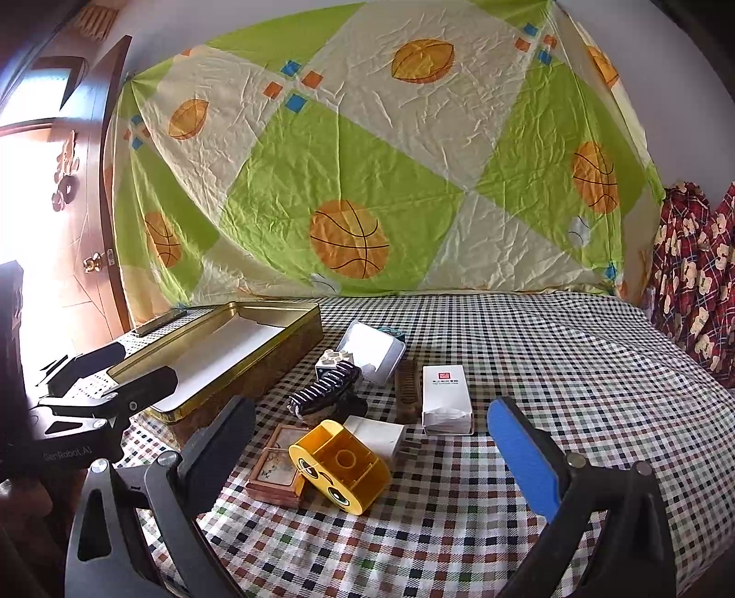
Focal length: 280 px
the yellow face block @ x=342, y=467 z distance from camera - 14.8 cm
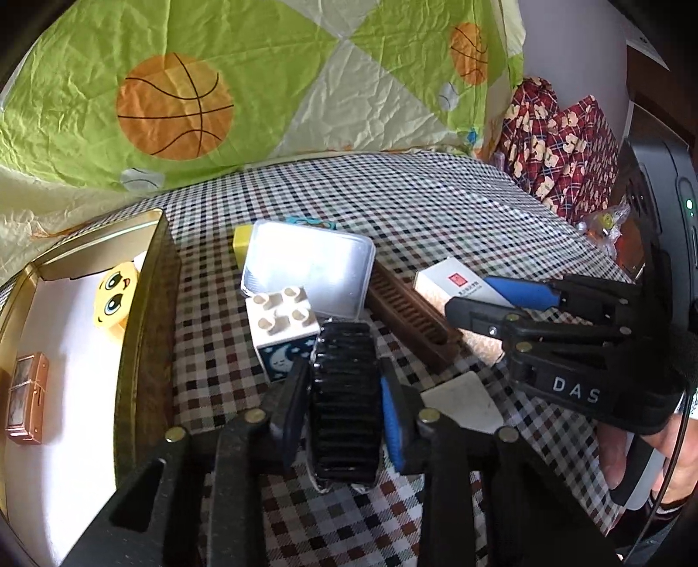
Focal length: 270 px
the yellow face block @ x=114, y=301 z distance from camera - 12.0 cm
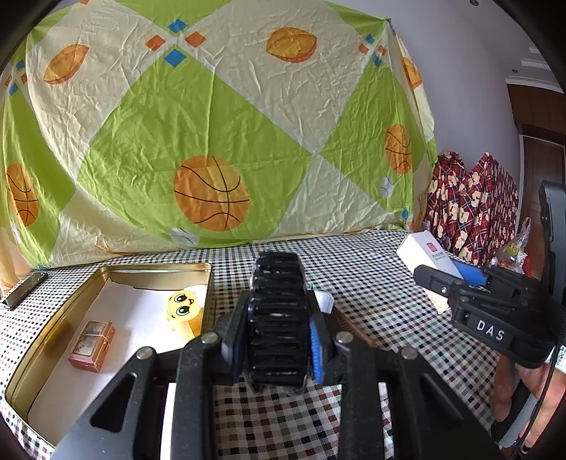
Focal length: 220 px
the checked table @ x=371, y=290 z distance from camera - 32.1 cm
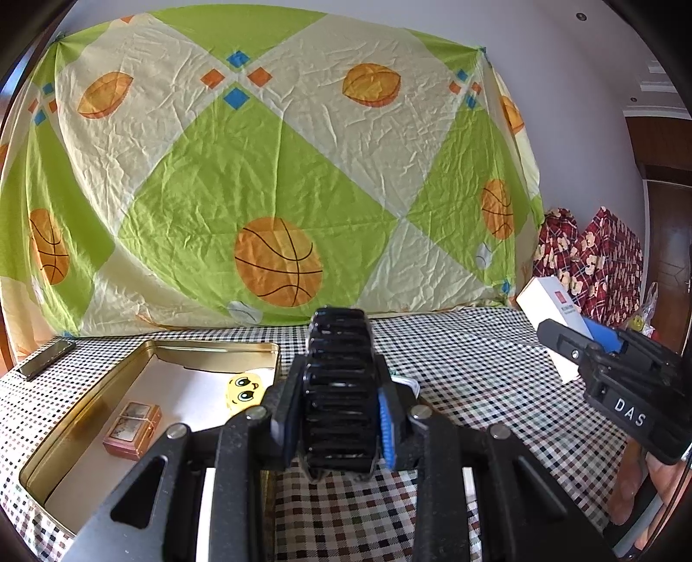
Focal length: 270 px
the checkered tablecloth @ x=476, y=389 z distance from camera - 29.2 cm
